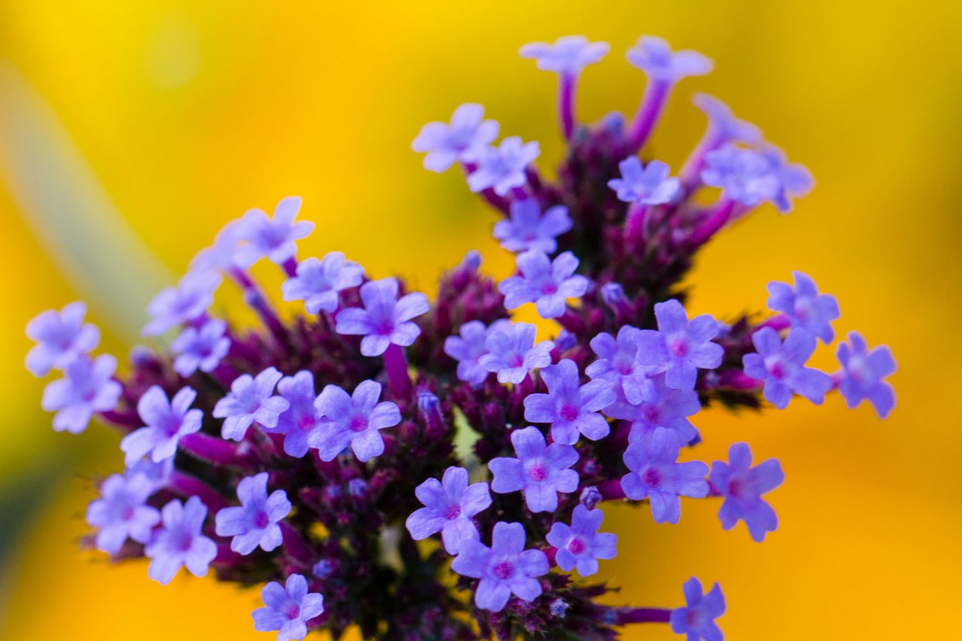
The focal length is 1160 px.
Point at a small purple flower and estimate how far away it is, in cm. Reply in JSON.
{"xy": [756, 175], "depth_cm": 7.7}
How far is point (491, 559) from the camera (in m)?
0.06
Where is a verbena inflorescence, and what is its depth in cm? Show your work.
Location: (465, 417)
Edges: (117, 558), (806, 192)
Apparent span = √((806 − 117)² + (558 − 192)²) = 780 px
Real span ≈ 4.8 cm
Depth = focal length × real span / apparent span = 1160 × 4.8 / 780 = 7.1 cm
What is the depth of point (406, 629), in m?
0.07
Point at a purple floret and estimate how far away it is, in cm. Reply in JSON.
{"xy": [502, 568], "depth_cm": 6.3}
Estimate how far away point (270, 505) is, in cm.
6.6
